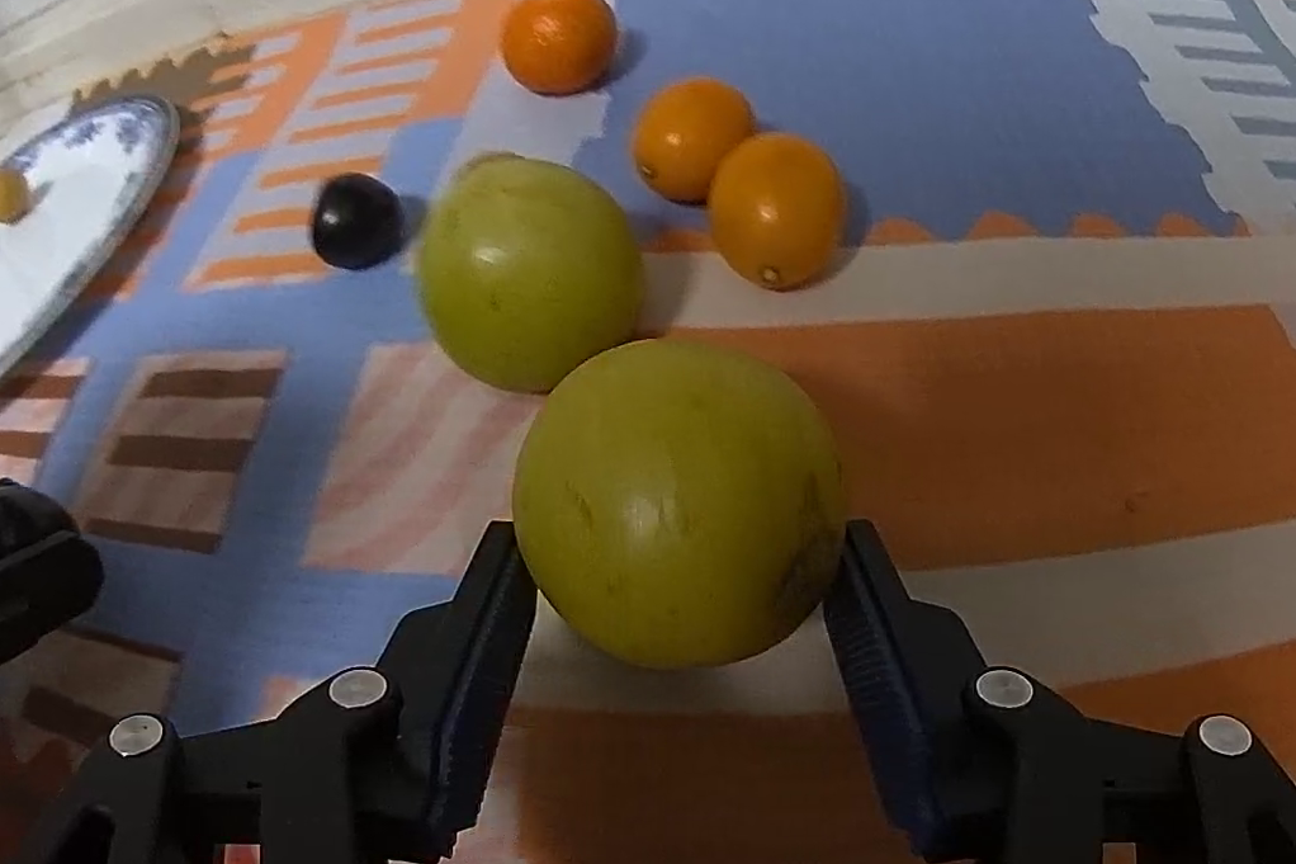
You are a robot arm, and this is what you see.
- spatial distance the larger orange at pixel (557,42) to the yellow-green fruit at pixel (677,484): 0.190 m.
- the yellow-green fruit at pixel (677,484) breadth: 0.044 m.
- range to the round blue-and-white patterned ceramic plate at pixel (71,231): 0.250 m.
